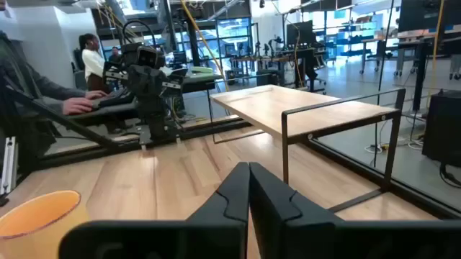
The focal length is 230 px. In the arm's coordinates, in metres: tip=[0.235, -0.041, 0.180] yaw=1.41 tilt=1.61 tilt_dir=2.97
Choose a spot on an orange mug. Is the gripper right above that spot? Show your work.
Orange mug: pixel (55, 208)
Spot straight below the gripper: below the image
Error right in the image: about -0.255 m
Error up in the image: about 0.161 m
Image right, in the arm's axes = (cos(yaw), sin(yaw)) = (cos(1.41), sin(1.41)) = (0.160, 0.987)
Image up, in the arm's axes = (-sin(yaw), cos(yaw)) = (-0.987, 0.160)
Move = error right * image right + error up * image up = -0.255 * (0.160, 0.987) + 0.161 * (-0.987, 0.160) = (-0.200, -0.226) m
New position = tip + move = (0.235, -0.041) + (-0.200, -0.226) = (0.035, -0.267) m
Length of the move = sqrt((-0.200)^2 + (-0.226)^2) = 0.302 m
Lined up (within 0.02 m)? 0.302 >= 0.02, so no
